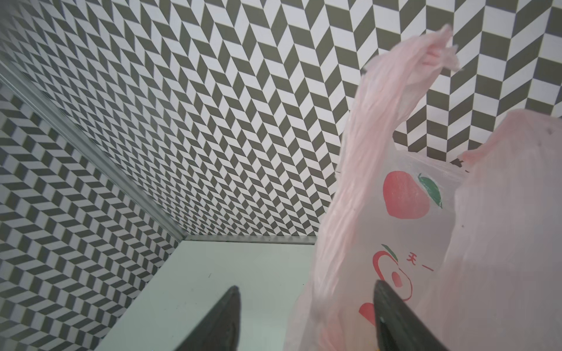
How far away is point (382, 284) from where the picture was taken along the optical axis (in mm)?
83

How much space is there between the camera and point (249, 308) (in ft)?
1.331

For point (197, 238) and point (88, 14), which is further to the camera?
point (197, 238)

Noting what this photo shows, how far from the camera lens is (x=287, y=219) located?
19.38 inches

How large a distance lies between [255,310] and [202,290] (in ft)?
0.603

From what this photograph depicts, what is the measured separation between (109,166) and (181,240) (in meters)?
0.323

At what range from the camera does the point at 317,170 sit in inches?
14.19

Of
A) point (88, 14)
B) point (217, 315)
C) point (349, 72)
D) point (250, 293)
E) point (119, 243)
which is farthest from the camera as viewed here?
point (119, 243)

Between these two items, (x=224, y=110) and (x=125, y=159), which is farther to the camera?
(x=125, y=159)

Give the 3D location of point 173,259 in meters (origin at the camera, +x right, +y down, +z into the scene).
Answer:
(-0.407, 0.243, 0.649)

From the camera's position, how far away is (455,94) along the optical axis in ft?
0.757

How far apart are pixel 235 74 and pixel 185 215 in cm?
51.3

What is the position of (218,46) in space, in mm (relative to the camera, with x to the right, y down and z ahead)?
(-109, -177, 274)

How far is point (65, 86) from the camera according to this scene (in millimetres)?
422

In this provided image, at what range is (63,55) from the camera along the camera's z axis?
14.41 inches

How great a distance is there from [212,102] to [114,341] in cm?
62.0

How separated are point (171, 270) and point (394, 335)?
71.1 centimetres

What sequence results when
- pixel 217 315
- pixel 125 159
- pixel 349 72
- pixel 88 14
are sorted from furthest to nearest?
pixel 125 159
pixel 88 14
pixel 349 72
pixel 217 315

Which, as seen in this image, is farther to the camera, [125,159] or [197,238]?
[197,238]

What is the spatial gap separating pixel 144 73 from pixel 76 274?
0.565 metres

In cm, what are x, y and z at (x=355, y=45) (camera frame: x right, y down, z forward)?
(6.8, -14.9, 22.8)

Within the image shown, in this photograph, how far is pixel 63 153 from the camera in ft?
1.710

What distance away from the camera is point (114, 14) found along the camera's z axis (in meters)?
0.290
